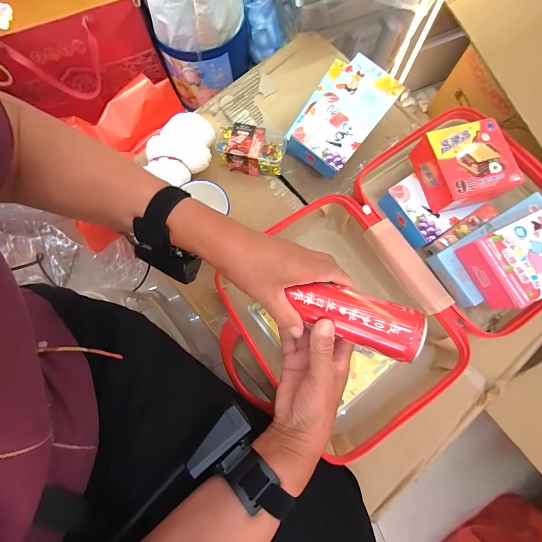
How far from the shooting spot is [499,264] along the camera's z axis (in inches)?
13.56

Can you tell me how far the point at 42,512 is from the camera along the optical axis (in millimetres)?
235

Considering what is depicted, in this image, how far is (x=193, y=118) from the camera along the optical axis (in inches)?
19.55

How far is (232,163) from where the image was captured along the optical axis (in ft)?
1.663

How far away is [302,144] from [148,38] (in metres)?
0.394

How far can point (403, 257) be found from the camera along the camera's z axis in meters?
0.419

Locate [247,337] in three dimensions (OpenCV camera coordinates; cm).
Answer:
(-3.3, 9.3, 40.5)

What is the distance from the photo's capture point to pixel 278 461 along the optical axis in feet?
0.894

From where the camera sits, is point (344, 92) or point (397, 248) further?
point (344, 92)

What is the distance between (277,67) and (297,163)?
21.0 cm

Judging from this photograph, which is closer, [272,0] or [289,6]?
[272,0]

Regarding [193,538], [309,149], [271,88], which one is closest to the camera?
[193,538]

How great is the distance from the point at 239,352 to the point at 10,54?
63.5cm

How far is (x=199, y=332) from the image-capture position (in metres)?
0.750

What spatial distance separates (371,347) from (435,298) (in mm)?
167

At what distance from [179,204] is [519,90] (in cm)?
64.9

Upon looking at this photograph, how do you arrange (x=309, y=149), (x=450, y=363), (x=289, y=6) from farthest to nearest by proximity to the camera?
(x=289, y=6) → (x=309, y=149) → (x=450, y=363)

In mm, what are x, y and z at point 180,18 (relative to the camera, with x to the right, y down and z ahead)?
(-156, -435, 502)

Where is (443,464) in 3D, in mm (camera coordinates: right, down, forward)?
(403, 451, 680)

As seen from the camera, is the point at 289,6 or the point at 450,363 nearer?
the point at 450,363

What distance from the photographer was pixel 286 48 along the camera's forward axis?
588 millimetres

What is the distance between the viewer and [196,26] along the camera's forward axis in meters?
0.518

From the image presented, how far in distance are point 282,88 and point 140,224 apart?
0.464 metres
